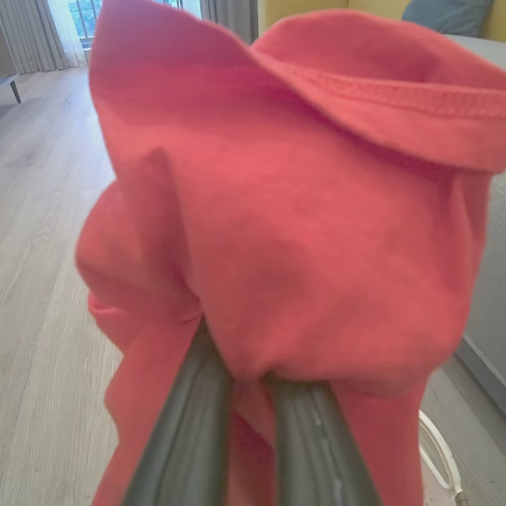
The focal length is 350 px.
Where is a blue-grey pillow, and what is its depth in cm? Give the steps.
Pixel: (446, 10)
Endpoints: (403, 13), (488, 13)
Apparent size = 488 - 403 = 85 px
Actual size ≈ 38.5 cm
Depth = focal length * actual size / apparent size = 350 * 38.5 / 85 = 158.5 cm
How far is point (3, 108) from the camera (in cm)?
211.7
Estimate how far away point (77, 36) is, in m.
3.058
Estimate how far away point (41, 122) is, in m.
1.850
